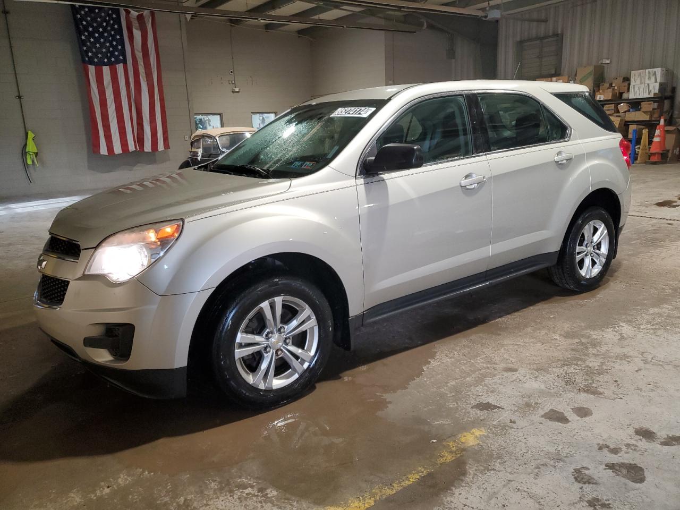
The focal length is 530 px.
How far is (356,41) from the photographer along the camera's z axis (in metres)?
18.6

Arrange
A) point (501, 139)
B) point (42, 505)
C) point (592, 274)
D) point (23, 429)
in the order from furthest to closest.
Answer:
point (592, 274) > point (501, 139) > point (23, 429) > point (42, 505)

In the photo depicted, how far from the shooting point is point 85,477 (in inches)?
85.9

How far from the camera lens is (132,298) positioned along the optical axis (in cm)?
223

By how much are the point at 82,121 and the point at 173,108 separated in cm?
242

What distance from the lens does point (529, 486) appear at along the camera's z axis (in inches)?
78.4

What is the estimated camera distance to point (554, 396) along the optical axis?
2.64m

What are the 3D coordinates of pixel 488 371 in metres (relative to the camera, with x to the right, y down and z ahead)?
(0.83, 0.65, 2.95)

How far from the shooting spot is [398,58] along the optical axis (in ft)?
58.7

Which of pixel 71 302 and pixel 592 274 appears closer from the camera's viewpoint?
pixel 71 302

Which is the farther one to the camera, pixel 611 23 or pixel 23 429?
pixel 611 23

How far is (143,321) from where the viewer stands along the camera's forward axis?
2242 mm

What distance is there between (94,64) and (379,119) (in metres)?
12.3

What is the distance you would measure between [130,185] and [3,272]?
336 centimetres

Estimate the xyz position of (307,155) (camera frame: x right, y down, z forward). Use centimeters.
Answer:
(-18, -56, 298)

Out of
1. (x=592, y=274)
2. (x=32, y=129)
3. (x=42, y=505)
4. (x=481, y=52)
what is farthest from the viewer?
(x=481, y=52)

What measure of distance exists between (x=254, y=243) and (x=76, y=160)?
12939 millimetres

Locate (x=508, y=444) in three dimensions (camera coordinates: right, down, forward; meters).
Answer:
(0.72, 0.81, 2.26)

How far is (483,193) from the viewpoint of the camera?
3195 mm

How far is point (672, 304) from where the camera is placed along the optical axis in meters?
3.81

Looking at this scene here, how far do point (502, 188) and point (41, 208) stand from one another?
10.1 metres

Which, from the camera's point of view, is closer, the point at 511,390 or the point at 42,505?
the point at 42,505

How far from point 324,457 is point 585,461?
3.48 ft
